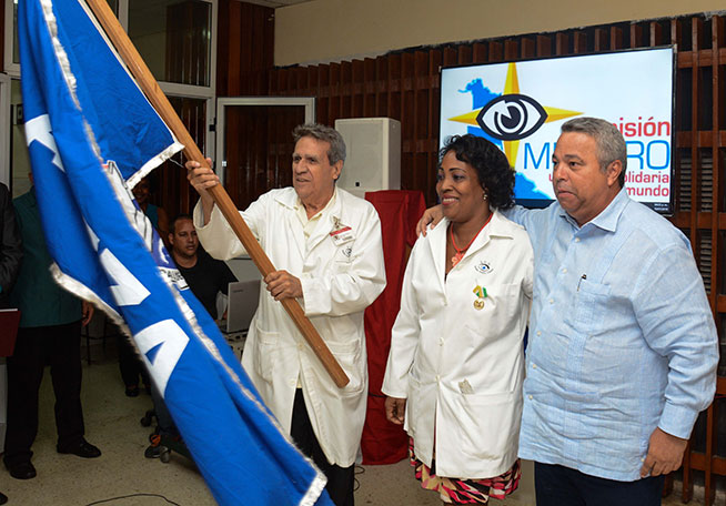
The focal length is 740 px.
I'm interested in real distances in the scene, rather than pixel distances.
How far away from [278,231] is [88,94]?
1.16 m

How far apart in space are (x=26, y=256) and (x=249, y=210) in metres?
2.05

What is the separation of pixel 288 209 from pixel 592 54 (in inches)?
89.2

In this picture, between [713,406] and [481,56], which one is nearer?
[713,406]

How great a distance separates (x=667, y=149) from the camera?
3.94m

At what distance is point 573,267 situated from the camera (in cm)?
211

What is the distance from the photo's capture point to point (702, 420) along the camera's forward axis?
418 centimetres

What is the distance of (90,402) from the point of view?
5.56 meters

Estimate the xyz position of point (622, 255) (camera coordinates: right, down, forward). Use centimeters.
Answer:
(71, 1, 201)

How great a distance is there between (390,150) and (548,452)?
281cm

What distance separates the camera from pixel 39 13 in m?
1.76

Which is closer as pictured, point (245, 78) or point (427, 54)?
point (427, 54)

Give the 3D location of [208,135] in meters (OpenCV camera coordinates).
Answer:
(-1.35, -1.02, 6.40)

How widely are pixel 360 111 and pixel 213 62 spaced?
160 cm

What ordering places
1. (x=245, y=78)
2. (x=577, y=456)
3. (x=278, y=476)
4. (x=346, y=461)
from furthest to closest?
1. (x=245, y=78)
2. (x=346, y=461)
3. (x=577, y=456)
4. (x=278, y=476)

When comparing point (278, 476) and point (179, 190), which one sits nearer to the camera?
point (278, 476)

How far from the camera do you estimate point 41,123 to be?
175 centimetres

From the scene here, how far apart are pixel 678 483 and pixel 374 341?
76.1 inches

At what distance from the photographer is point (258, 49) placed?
6.55 metres

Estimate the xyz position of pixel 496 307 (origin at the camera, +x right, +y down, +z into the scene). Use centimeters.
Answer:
(42, 17, 233)

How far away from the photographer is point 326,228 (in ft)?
9.23

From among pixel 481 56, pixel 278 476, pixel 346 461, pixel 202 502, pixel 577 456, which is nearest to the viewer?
pixel 278 476

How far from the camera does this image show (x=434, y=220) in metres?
2.62
